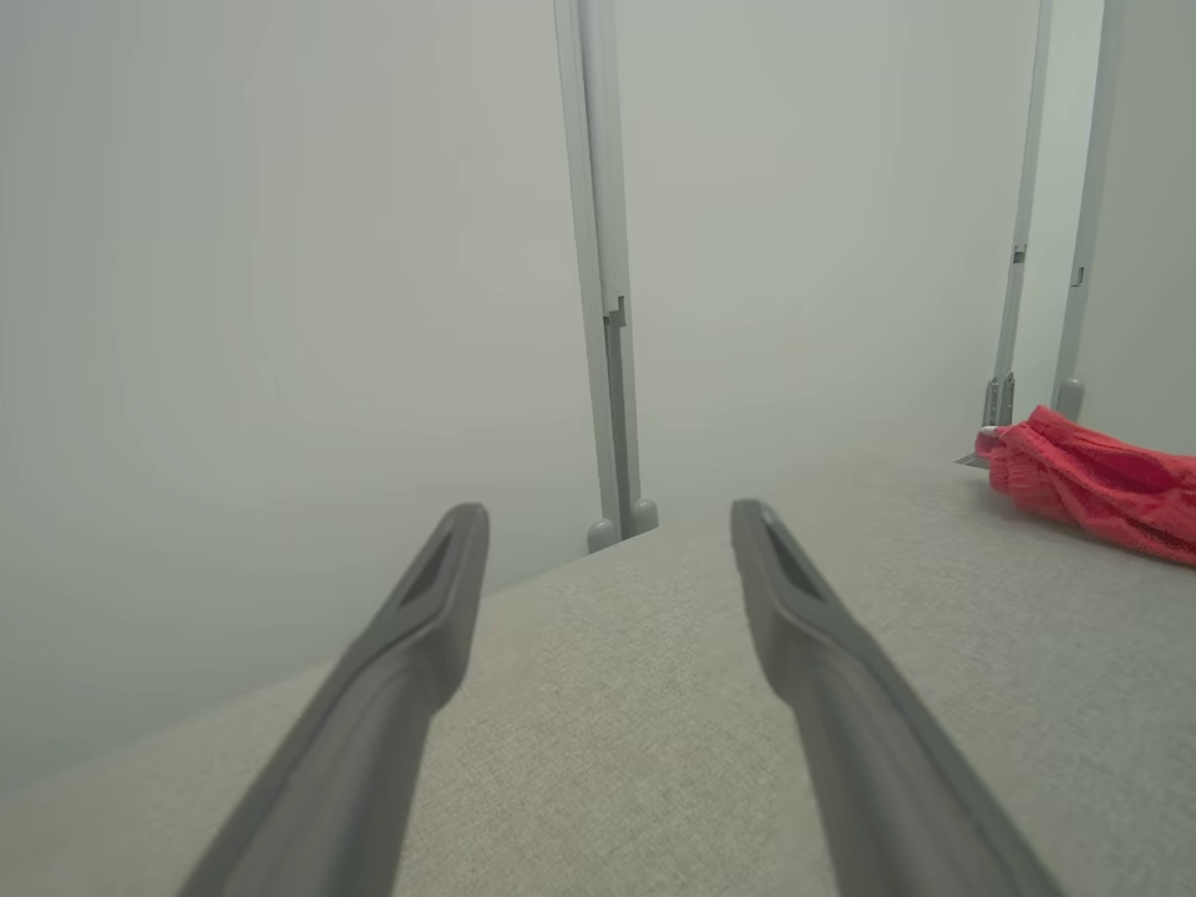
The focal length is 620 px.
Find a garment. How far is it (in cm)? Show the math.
Pixel: (1131, 491)
Edge pixels: (1117, 546), (1146, 449)
Size in pixels = √((1146 - 1117)² + (546 - 449)²) = 101 px
Actual size ≈ 5.7 cm
Distance from the camera = focal length · actual size / size in pixels = 620 · 5.7 / 101 = 35.0 cm
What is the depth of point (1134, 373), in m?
1.053
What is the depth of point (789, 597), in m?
0.082
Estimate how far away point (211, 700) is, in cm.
52.7
